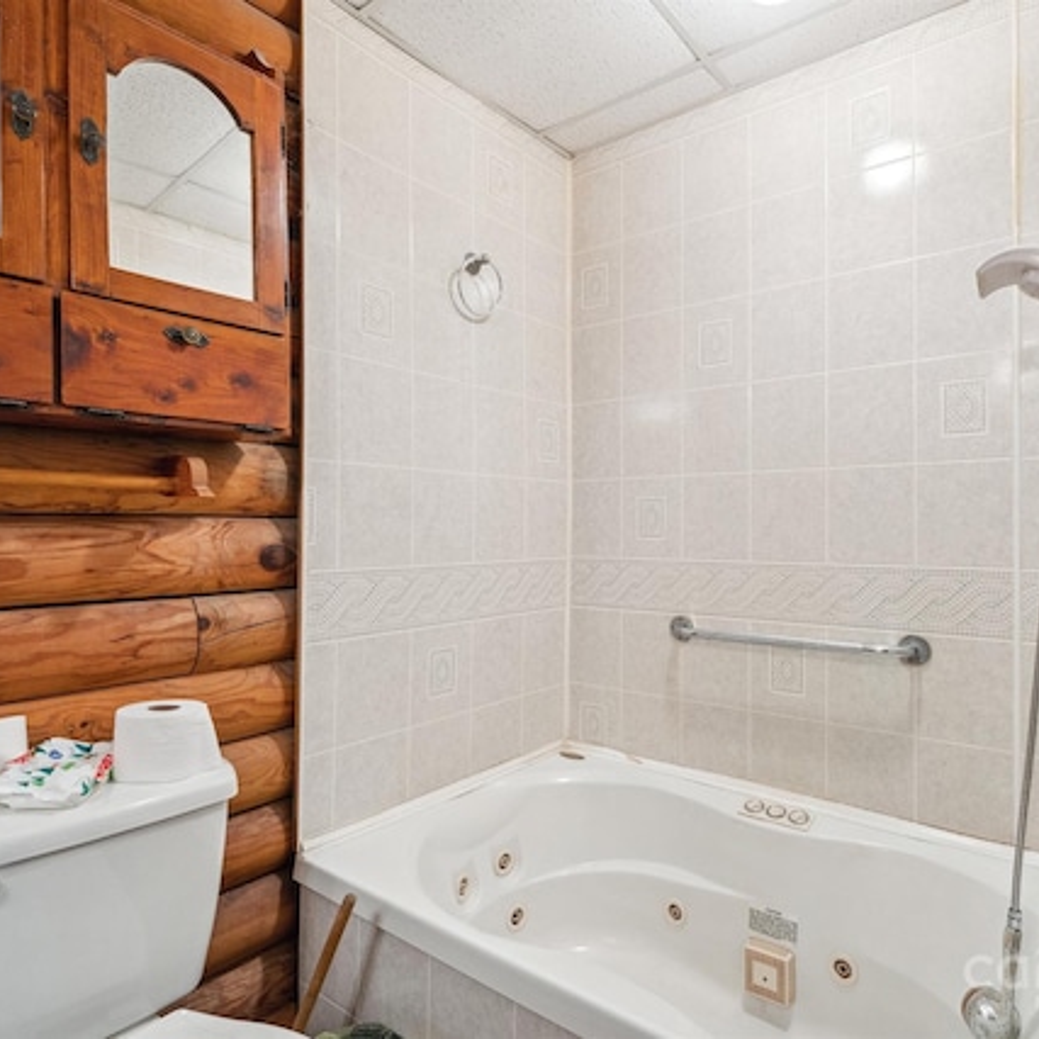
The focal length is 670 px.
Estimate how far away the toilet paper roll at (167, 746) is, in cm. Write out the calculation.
Edges: (112, 742), (219, 742)
Real size ≈ 17.2 cm
Size in the image = 219 - 112 = 107 px
Depth = focal length × real size / size in the image = 670 × 17.2 / 107 = 107.7 cm
